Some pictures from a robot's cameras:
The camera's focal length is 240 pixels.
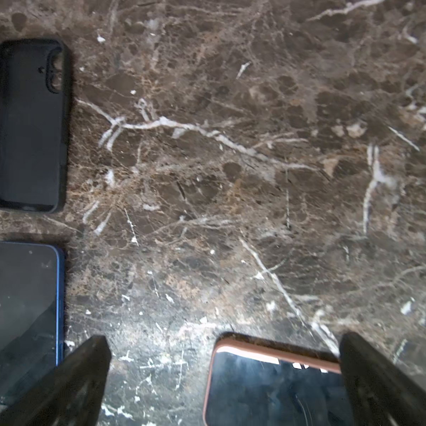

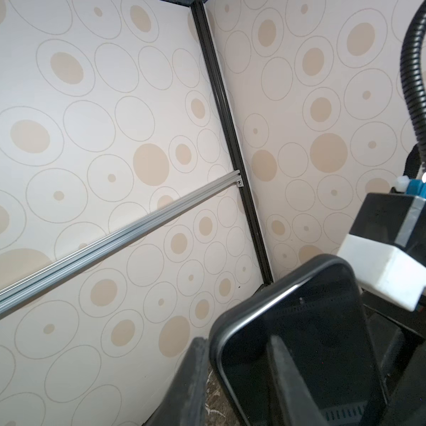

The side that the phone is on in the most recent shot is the right.
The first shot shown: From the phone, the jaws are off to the right as seen in the photo.
